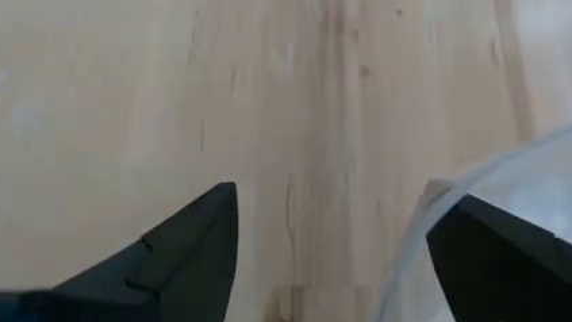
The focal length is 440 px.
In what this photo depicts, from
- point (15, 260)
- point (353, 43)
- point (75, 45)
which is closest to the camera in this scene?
point (15, 260)

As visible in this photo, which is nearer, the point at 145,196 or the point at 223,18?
the point at 145,196

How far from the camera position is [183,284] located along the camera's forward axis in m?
0.068

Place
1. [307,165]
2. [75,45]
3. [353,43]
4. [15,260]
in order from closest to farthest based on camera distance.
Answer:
[15,260] → [75,45] → [307,165] → [353,43]

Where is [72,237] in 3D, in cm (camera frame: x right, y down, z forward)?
(-6.0, 2.1, 12.4)

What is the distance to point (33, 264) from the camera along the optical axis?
11.9 centimetres

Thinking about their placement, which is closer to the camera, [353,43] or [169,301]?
[169,301]

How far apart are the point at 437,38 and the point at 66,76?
16.0cm

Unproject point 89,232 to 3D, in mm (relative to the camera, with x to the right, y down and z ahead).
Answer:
(-56, 20, 126)

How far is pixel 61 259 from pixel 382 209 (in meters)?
0.108

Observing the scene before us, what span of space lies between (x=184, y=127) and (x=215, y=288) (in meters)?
0.072

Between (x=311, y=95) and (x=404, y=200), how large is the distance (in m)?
0.055

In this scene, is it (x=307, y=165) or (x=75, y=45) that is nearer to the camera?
(x=75, y=45)

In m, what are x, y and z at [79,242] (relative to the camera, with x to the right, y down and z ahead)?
(-0.058, 0.023, 0.125)

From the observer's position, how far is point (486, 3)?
0.229m

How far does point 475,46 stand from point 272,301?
0.523ft

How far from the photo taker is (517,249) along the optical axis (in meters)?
0.072

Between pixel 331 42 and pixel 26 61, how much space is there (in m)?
0.110

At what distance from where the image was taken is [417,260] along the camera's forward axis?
0.550ft

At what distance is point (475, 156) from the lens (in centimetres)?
19.3

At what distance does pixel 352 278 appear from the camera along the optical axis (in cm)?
15.5

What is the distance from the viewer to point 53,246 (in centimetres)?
12.2

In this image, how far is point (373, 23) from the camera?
19.2 cm
